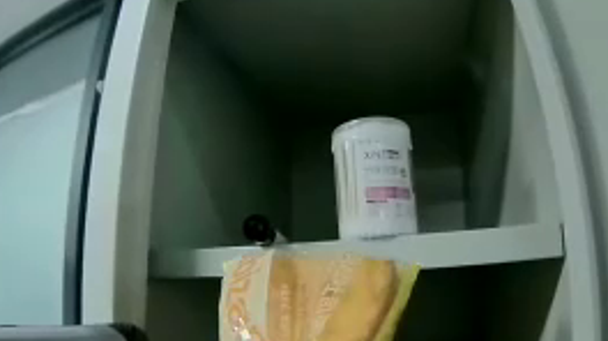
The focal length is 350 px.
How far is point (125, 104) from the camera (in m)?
0.213
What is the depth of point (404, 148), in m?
0.222
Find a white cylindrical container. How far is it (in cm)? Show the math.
Pixel: (369, 148)
Edges: (369, 117), (378, 235)
Size in pixels = sqrt((378 - 369)^2 + (235 - 117)^2) = 118 px
Real size: about 7.5 cm
Depth = focal length * real size / size in pixels = 350 * 7.5 / 118 = 22.2 cm
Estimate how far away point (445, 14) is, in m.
0.327
